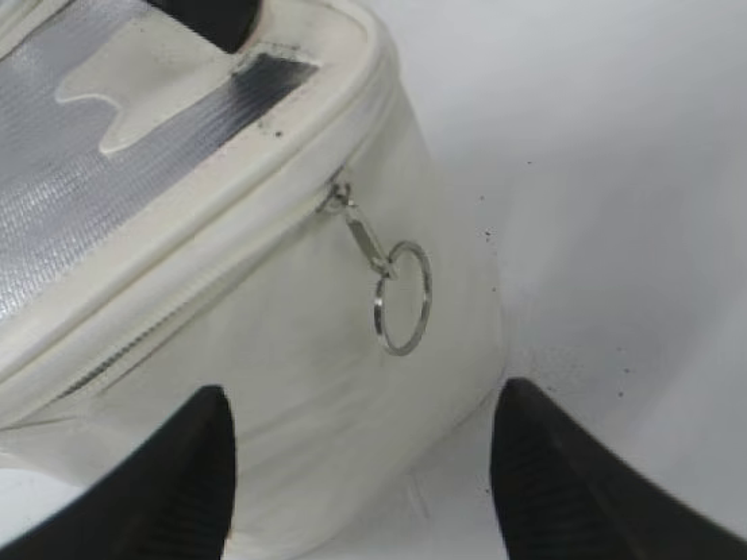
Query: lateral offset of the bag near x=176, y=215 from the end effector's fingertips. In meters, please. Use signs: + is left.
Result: +0.036
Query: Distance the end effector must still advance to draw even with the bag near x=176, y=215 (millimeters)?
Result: 26
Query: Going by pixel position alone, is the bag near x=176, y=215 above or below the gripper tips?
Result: above
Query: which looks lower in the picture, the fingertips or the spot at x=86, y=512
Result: the spot at x=86, y=512
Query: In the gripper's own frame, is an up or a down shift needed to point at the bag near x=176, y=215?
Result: up
